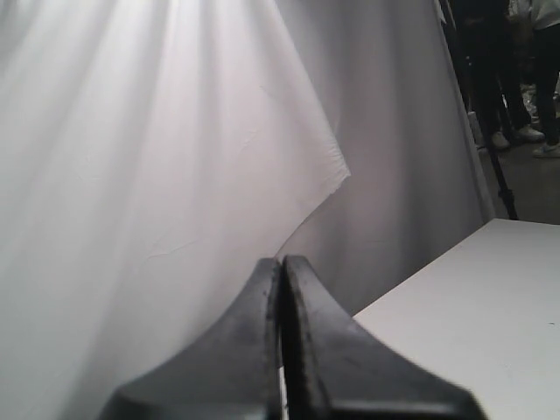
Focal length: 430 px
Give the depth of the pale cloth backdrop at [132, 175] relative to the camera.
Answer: 80cm
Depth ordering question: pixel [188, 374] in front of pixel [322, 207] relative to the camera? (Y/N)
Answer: Y
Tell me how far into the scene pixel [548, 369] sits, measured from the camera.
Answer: 52cm
